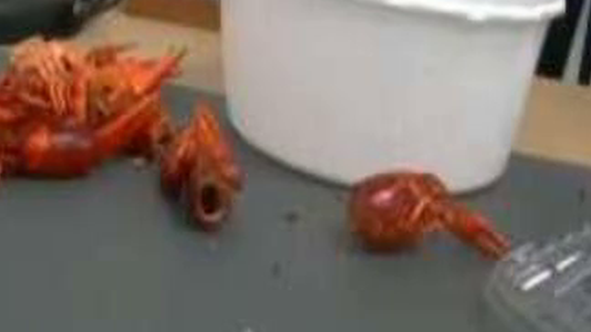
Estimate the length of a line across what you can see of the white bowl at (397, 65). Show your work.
Real span: about 18.3 cm
Edge pixels: (220, 30), (526, 91)
Span in the image = sqrt((526 - 220)^2 + (91 - 30)^2) = 312 px
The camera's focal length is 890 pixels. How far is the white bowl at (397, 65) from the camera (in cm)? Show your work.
Distance = focal length * real span / span in the image = 890 * 18.3 / 312 = 52.2 cm
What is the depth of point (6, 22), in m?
0.657
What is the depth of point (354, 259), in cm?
44.5
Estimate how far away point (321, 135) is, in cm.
50.8
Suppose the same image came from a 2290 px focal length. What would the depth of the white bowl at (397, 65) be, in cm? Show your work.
Distance = focal length * real span / span in the image = 2290 * 18.3 / 312 = 134.3 cm
